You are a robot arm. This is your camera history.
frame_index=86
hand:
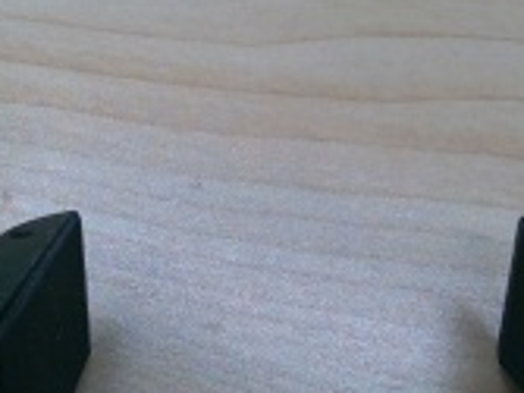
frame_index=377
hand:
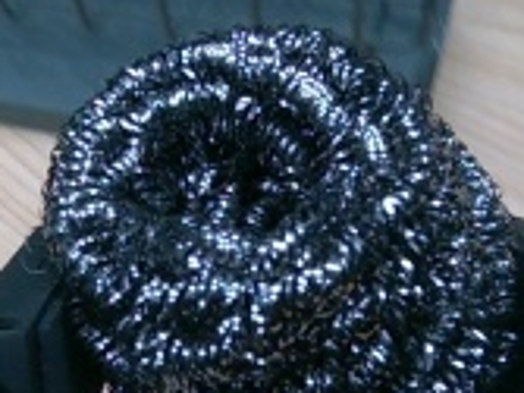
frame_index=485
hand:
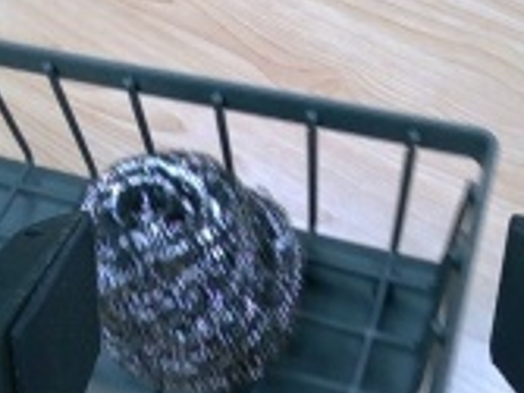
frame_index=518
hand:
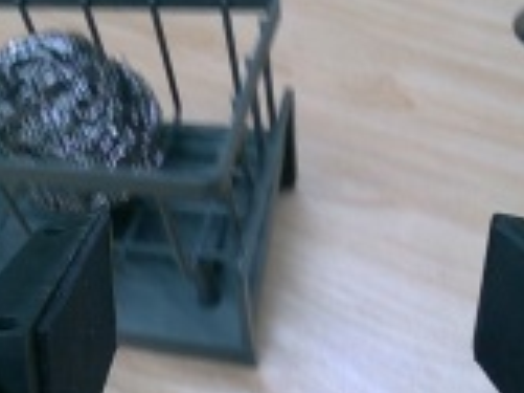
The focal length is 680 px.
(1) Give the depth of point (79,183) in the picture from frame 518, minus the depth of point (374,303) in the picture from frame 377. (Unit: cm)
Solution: 12.5
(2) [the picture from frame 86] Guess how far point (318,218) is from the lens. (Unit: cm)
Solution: 11.8
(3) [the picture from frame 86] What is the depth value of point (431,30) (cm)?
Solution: 14.3
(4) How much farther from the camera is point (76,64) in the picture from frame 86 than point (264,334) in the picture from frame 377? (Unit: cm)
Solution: 6.8
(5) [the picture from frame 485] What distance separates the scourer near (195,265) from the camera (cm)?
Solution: 16.2
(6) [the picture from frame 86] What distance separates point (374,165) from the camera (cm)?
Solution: 12.4
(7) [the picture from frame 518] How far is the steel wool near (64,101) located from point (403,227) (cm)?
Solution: 14.9
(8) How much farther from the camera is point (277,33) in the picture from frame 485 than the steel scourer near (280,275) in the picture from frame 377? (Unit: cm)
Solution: 28.2
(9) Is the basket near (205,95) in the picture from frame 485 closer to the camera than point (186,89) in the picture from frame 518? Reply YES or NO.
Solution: YES
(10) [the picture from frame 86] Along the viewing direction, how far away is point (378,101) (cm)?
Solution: 13.2
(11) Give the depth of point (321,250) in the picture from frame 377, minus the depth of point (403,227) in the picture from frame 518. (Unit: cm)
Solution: -22.4
